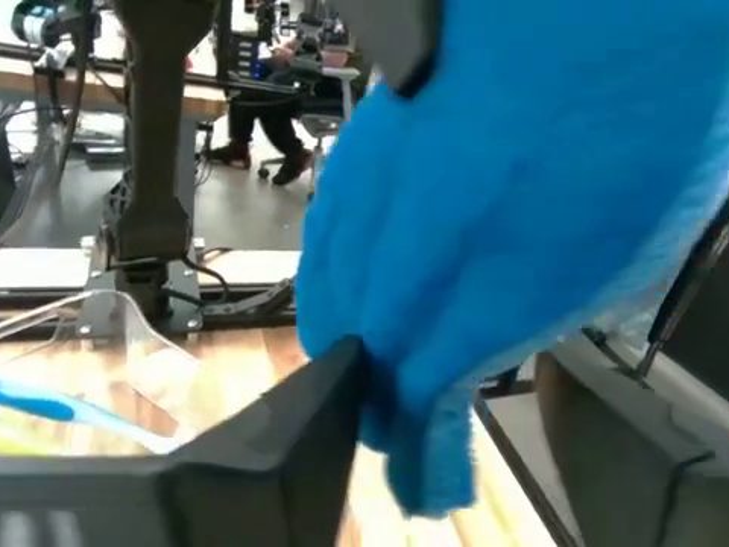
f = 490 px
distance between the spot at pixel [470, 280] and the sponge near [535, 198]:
1.7 centimeters
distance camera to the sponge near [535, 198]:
6.4 centimeters
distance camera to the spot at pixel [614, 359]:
221.7 centimeters
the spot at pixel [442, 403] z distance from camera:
8.8 centimeters
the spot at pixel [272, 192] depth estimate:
310.5 centimeters
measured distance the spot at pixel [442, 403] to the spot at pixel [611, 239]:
4.3 centimeters
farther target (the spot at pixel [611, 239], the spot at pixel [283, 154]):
the spot at pixel [283, 154]
